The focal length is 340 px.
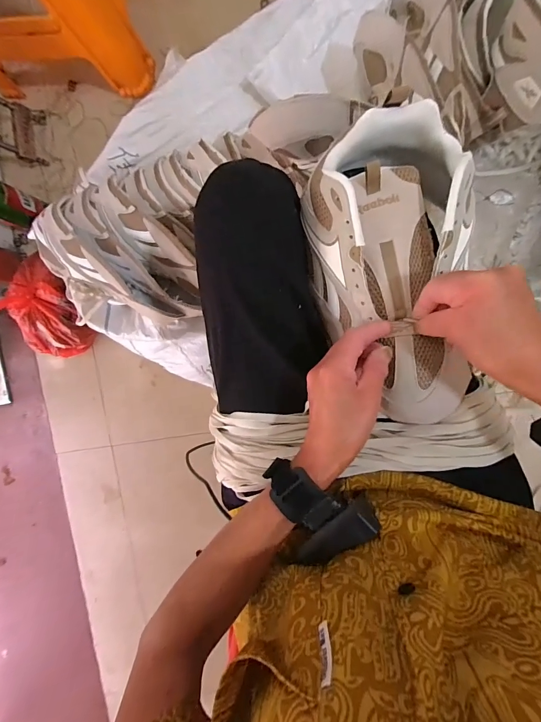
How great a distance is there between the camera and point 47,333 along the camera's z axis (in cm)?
69.5

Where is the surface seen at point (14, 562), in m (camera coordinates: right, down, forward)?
(-0.599, 0.473, 0.802)

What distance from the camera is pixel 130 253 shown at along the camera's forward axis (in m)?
0.503

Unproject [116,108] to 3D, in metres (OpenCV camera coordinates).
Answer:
(-0.341, -0.559, 0.759)

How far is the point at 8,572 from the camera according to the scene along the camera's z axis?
0.803 m

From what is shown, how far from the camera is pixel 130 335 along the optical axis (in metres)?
0.601

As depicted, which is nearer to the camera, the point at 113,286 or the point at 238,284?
the point at 238,284

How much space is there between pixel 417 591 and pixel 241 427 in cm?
18.9

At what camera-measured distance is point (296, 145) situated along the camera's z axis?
1.274 feet

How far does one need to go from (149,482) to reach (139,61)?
879 millimetres

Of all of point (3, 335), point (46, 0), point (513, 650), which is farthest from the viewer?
point (3, 335)

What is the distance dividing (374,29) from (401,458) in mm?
591

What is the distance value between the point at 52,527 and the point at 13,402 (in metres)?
0.317

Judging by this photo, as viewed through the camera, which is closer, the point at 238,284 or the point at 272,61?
the point at 238,284

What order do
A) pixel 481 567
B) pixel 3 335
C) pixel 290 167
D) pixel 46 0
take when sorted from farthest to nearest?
pixel 3 335 > pixel 46 0 > pixel 290 167 > pixel 481 567

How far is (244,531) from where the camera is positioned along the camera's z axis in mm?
274

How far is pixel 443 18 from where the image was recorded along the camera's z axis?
469 millimetres

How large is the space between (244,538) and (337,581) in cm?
7.6

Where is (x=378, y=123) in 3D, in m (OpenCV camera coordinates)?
(0.091, -0.199, 0.286)

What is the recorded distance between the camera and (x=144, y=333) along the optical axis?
60.0 cm

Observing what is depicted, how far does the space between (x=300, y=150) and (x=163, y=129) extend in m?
0.352

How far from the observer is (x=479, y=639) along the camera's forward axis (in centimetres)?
20.8
